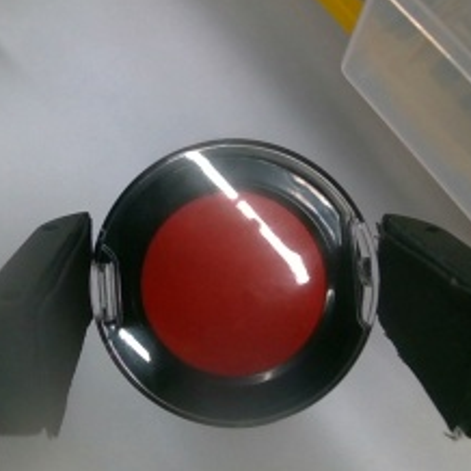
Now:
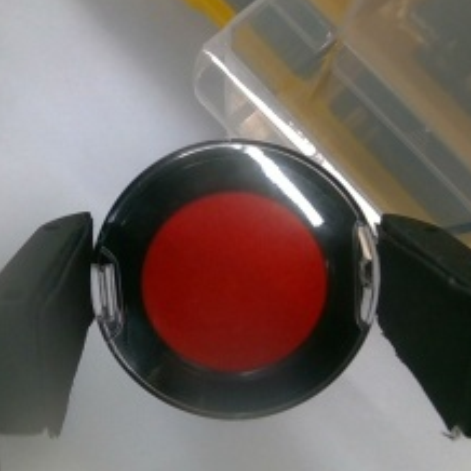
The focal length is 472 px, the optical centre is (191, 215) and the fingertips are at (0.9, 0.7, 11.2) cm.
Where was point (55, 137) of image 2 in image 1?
[107, 98]
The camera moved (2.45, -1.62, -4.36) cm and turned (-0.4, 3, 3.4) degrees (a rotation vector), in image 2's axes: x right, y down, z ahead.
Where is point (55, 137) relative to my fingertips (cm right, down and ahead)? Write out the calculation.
Same point in image 1: (107, 98)
Lens distortion: small
With the camera's turn undone = (107, 98) rotated by (0.4, -3, -3.4) degrees = (74, 99)
Disparity in y = 99 - 137 = -38 px
Pixels from centre = 99 - 215 = -116 px
Depth = (focal length * move down - pixels from centre * move ahead) / disparity = (472 * (-1.62) - (-116) * (-4.36)) / (-38) = (-764.64 - 505.76) / (-38) = -1270.4 / (-38) = 33.4 cm
Right of the camera = (x - centre x) * depth / focal length = (55 - 191) * 33.4 / 472 = -9.6 cm
Down from the camera = (y - centre y) * depth / focal length = (137 - 215) * 33.4 / 472 = -5.5 cm
Offset = (right, down, depth) - fingertips = (-9.6, -5.5, 33.4) - (0.9, 0.7, 11.2) = (-10.5, -6.2, 22.2) cm
Between the fingers? no
